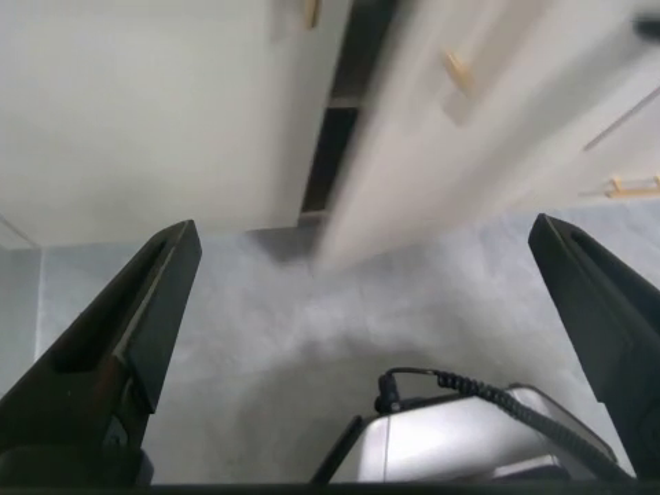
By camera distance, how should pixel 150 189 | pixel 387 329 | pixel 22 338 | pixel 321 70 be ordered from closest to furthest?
pixel 321 70 → pixel 150 189 → pixel 22 338 → pixel 387 329

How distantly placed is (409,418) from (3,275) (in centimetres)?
57.3

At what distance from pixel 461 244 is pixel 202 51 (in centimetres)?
66.0

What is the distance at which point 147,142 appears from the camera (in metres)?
0.434

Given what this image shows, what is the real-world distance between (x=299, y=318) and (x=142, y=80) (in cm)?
49.7

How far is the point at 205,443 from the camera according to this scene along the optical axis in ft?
2.254

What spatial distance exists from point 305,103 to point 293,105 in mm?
12

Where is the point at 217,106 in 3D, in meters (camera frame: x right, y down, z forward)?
(-0.102, -0.128, 0.402)

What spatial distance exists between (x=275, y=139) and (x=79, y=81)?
0.605 feet

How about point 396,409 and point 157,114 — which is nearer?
point 157,114

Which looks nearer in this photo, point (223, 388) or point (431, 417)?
point (431, 417)

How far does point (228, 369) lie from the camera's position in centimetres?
72.4

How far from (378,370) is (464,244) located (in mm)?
305

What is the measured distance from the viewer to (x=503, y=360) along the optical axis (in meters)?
0.825

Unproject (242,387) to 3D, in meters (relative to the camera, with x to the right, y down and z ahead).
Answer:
(-0.145, 0.228, 0.721)

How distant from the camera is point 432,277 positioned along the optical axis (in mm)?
842

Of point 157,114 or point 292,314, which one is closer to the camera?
point 157,114

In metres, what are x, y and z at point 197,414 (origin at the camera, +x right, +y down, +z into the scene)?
(-0.212, 0.264, 0.696)

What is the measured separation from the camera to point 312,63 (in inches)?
14.64

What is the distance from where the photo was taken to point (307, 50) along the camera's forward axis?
358mm

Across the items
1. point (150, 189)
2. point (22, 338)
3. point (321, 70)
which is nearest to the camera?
point (321, 70)

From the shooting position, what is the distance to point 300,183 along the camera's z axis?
0.570 meters

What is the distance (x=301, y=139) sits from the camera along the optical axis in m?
0.475
